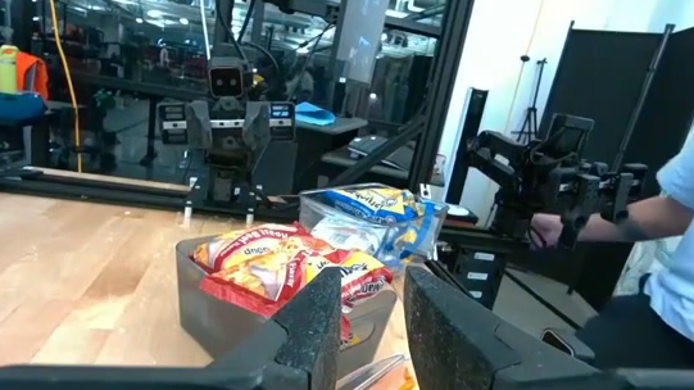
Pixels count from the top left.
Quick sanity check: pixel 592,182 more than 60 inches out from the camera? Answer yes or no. no
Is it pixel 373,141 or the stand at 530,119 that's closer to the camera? pixel 373,141
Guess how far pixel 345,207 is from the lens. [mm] approx. 618 millimetres
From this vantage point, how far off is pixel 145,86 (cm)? approx. 328.8 centimetres
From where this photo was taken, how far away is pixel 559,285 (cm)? approx. 284.5 centimetres
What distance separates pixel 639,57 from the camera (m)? approx. 2.579 metres
